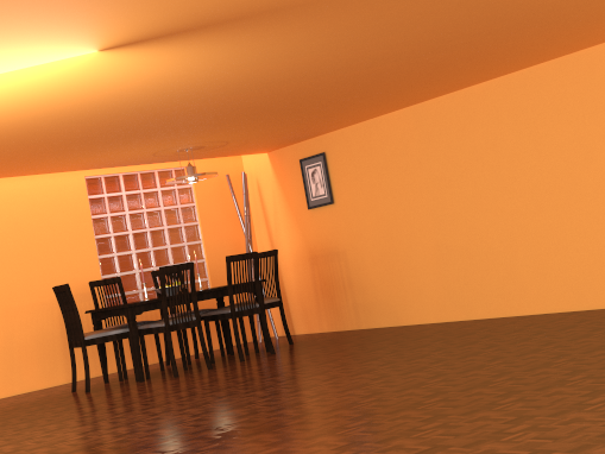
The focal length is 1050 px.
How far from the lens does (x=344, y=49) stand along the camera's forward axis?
5.49 meters

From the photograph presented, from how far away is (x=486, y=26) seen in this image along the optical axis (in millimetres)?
5555

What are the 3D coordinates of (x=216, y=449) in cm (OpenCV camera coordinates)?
(-33, 87, 411)

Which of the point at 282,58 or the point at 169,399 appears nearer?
the point at 282,58

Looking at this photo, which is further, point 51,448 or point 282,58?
point 282,58

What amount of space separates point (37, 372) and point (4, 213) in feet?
4.39

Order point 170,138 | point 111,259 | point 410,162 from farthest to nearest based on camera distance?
point 111,259 > point 410,162 > point 170,138

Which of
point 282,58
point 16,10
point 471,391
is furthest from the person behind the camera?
point 282,58

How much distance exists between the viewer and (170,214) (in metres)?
9.64

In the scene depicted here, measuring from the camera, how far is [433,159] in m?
8.14

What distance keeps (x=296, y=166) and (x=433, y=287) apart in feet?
6.26

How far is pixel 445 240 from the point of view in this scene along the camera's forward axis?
814cm

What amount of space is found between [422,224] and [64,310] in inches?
111

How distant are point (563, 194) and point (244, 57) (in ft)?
9.55

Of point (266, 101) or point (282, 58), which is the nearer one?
point (282, 58)

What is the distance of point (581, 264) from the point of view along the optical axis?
23.4 feet

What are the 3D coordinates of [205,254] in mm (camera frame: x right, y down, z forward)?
(-905, 258, 9799)

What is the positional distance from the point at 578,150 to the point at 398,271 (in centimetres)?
208

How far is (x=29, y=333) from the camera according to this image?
8.67 m

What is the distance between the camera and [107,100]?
576 cm

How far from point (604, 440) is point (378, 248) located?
5721 mm

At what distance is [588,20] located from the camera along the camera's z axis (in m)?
5.91

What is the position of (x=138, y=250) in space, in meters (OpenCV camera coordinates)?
(-1.46, 0.21, 9.39)
